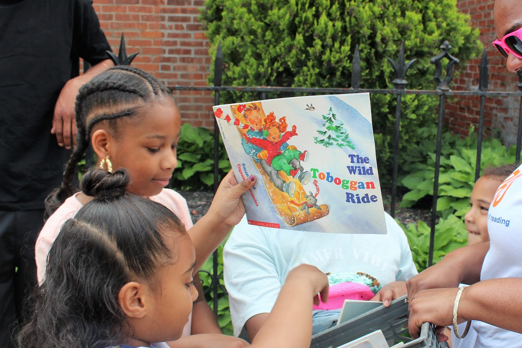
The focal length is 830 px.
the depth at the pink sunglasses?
44.2 inches.

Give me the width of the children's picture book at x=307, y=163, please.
9.3 inches.

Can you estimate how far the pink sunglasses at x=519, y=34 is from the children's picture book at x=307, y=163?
14.8 inches.

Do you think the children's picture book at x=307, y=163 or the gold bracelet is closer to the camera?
The gold bracelet.

